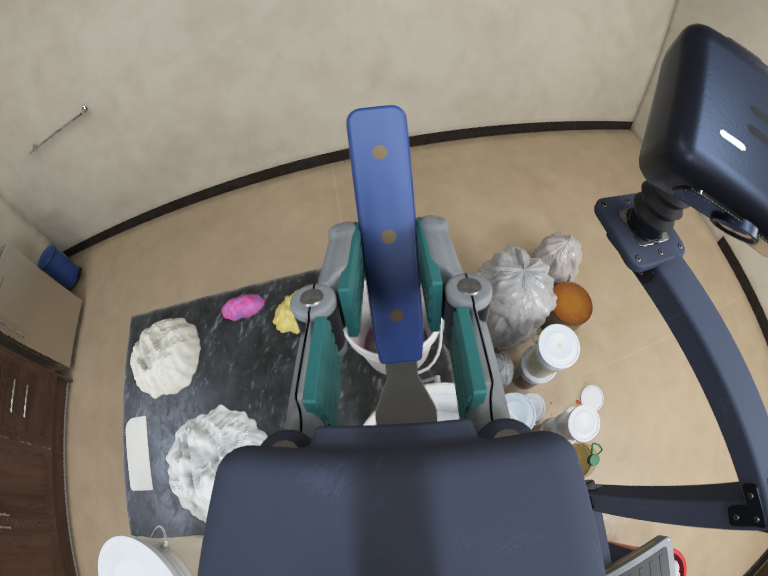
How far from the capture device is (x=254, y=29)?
128.5cm

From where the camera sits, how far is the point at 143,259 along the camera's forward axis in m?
1.98

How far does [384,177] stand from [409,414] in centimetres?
12.2

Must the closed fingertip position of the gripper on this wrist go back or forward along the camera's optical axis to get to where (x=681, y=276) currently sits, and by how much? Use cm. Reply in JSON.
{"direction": "forward", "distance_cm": 2.6}

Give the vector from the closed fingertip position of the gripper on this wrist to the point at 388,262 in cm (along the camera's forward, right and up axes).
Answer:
(0.5, -0.1, 0.0)

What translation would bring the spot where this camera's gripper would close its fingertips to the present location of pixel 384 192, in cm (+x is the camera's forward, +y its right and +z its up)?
(-0.4, -0.2, 2.8)

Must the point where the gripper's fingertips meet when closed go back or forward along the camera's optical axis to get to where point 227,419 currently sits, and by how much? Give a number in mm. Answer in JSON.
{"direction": "forward", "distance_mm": 422}

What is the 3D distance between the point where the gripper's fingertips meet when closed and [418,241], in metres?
0.01

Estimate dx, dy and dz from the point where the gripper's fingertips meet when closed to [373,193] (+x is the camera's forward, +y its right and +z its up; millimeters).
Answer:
(-4, -7, 28)

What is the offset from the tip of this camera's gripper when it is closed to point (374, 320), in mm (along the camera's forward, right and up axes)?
(13, -7, -25)

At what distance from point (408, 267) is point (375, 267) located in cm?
1.4

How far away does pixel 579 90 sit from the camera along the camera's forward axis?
75.35 inches

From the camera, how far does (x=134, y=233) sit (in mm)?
2136

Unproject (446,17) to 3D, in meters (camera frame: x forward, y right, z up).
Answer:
(1.418, 0.347, 1.504)

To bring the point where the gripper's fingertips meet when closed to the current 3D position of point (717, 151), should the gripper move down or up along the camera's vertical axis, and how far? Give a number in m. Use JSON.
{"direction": "up", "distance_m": 0.034}

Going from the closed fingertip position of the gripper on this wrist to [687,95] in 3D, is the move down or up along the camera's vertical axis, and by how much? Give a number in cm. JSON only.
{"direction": "up", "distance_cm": 5.3}

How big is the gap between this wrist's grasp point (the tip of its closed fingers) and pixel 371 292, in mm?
17

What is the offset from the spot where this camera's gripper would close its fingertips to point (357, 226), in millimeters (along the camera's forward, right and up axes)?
(1, -14, 15)

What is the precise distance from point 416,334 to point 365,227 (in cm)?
5.3

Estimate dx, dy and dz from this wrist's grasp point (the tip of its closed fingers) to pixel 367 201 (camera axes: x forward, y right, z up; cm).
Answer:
(-0.3, -0.9, 2.5)
